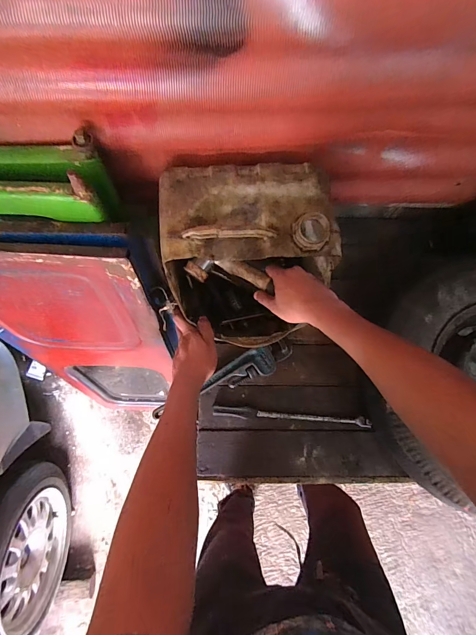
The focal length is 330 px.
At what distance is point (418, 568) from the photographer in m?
1.282

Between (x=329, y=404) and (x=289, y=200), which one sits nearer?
(x=289, y=200)

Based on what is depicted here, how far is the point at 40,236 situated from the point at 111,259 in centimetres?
11.0

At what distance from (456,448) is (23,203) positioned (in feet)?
1.886

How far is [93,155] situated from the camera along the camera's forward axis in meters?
0.454

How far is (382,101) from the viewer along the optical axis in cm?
44.3

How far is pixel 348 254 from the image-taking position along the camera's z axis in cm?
95.1

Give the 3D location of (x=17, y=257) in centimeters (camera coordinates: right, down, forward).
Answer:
(-30.5, -8.3, 45.0)

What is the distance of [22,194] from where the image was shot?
1.382 feet

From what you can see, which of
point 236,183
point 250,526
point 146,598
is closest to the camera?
point 146,598

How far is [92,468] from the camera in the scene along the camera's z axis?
140.3cm

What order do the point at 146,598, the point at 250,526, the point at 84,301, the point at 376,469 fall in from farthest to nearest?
the point at 250,526
the point at 376,469
the point at 84,301
the point at 146,598

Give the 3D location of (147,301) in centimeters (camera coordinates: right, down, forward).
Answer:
(-15.4, -2.8, 55.6)

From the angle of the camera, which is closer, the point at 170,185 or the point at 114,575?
the point at 114,575

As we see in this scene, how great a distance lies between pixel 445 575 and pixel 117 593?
5.089ft

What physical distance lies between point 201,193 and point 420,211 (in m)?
0.564

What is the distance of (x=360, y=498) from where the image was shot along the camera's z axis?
130.3cm

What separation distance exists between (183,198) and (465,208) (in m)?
0.610

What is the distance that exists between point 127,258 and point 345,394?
21.53 inches

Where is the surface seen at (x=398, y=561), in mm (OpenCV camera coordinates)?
(634, 964, 1286)

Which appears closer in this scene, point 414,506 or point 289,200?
point 289,200

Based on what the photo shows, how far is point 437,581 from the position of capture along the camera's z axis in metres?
1.270

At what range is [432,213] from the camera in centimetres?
75.7
